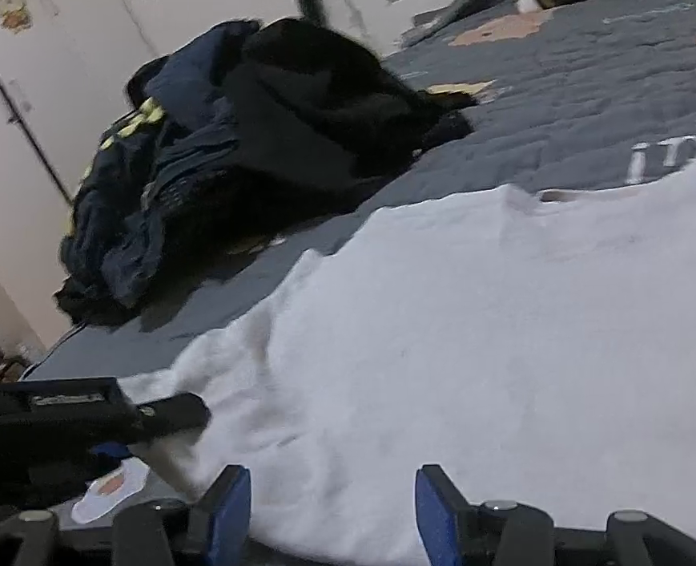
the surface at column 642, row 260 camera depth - 32.2 centimeters
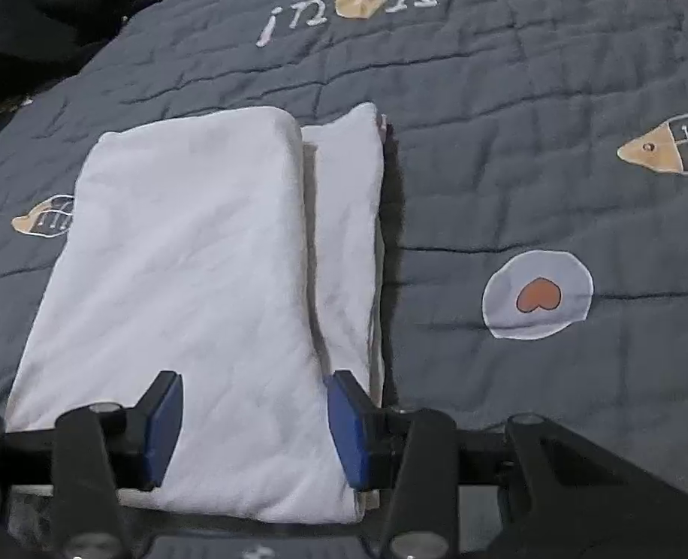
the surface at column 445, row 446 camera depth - 8.5 centimeters
